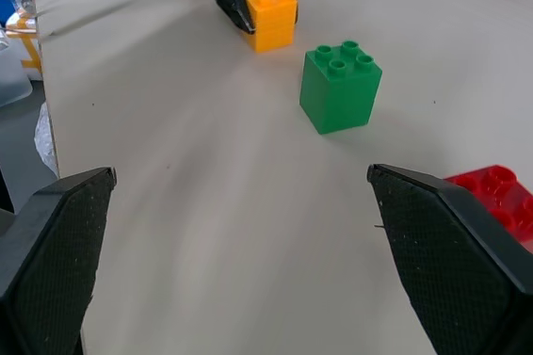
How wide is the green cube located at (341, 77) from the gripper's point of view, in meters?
Looks like 0.041 m.
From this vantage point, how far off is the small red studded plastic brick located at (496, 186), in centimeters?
That's 13.9 cm.
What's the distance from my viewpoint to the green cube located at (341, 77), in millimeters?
Looks like 194 mm.
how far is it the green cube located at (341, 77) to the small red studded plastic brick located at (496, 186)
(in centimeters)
Somewhere around 8.6 cm.
